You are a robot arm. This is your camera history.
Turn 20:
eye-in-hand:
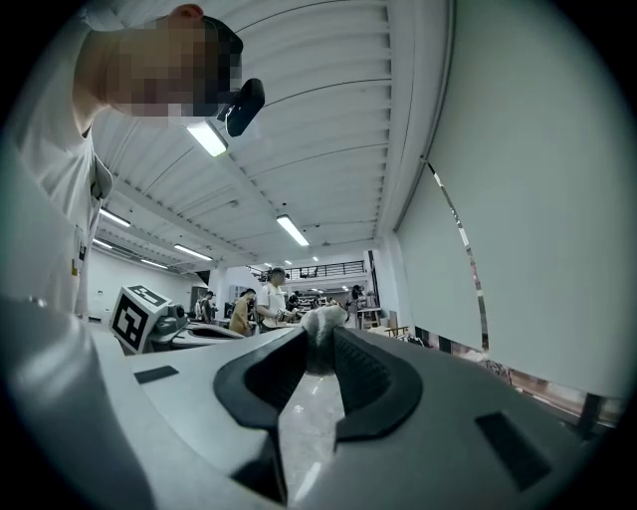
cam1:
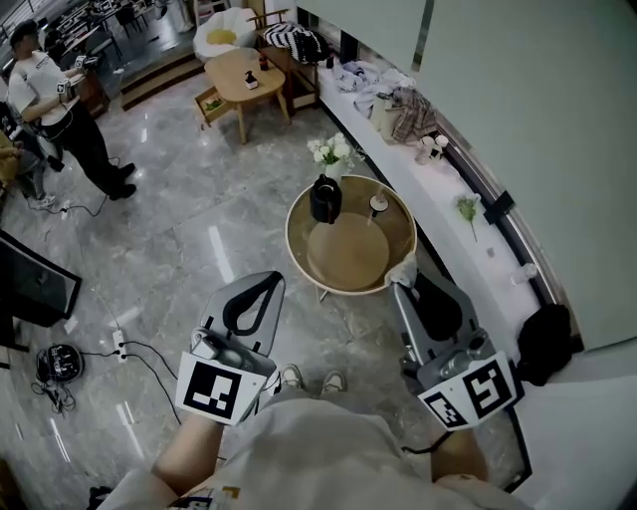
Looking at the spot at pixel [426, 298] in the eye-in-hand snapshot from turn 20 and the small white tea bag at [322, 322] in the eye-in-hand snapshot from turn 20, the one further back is the spot at pixel [426, 298] in the eye-in-hand snapshot from turn 20.
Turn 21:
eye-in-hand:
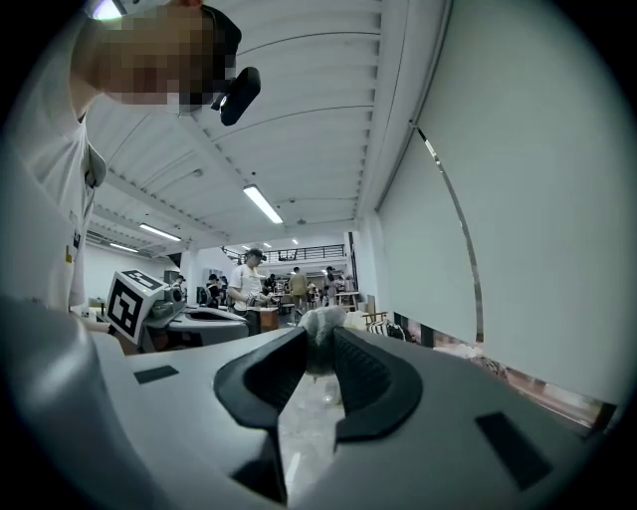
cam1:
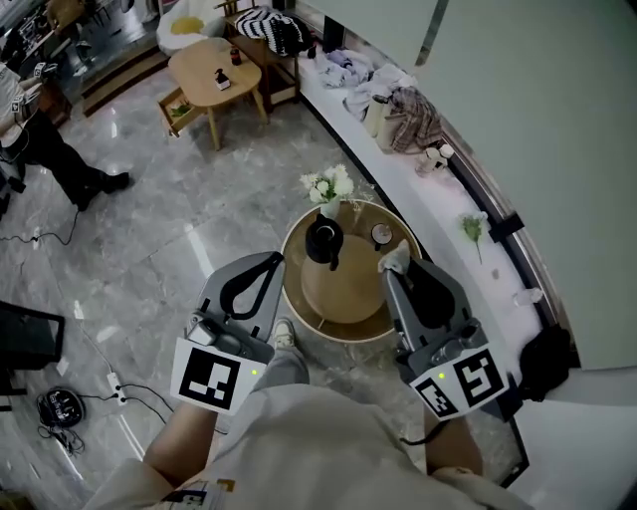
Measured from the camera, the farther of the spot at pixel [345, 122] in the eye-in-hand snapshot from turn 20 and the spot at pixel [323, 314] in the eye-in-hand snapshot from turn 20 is the spot at pixel [345, 122] in the eye-in-hand snapshot from turn 20.
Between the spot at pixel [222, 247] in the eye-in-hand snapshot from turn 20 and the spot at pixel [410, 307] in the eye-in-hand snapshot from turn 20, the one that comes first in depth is the spot at pixel [410, 307] in the eye-in-hand snapshot from turn 20.
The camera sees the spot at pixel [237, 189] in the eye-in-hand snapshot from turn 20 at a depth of 2.02 m.
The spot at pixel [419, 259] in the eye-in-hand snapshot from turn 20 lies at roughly 1.91 m from the camera.
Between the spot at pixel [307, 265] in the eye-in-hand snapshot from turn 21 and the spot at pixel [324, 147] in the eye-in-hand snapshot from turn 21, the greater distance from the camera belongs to the spot at pixel [307, 265] in the eye-in-hand snapshot from turn 21.
